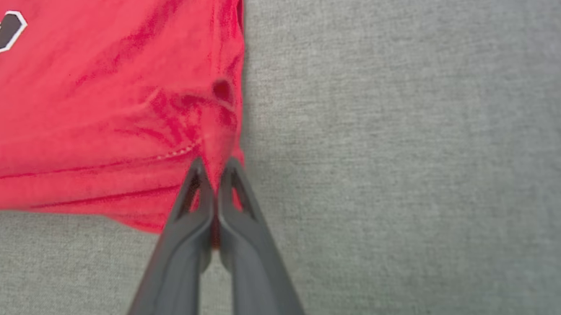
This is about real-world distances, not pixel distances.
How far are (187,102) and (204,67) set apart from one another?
0.085 feet

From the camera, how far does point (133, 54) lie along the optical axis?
6.80 inches

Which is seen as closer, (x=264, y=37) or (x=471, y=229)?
(x=471, y=229)

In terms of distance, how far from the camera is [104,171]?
15.2 centimetres

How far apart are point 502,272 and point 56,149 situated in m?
0.19

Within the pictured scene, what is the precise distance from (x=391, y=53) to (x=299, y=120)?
0.05m

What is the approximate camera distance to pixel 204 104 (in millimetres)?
149

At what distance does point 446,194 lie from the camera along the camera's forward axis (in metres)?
0.15

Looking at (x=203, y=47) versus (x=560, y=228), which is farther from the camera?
(x=203, y=47)

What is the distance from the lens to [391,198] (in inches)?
5.80

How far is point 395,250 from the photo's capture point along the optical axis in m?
0.14

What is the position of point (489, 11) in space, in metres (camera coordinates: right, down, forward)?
(0.089, -0.063, 0.165)

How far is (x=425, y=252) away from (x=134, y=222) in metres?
0.12

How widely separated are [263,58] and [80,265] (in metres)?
0.13

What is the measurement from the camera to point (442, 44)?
0.16 metres

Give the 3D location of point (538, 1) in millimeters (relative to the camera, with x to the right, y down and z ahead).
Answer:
(108, -66, 164)

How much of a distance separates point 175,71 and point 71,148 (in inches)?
2.45

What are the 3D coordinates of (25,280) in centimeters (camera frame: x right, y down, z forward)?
(-12.6, 6.2, 15.6)

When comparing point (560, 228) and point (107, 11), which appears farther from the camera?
point (107, 11)

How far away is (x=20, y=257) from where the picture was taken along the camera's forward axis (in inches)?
6.22

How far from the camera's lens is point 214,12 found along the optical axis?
0.18 meters
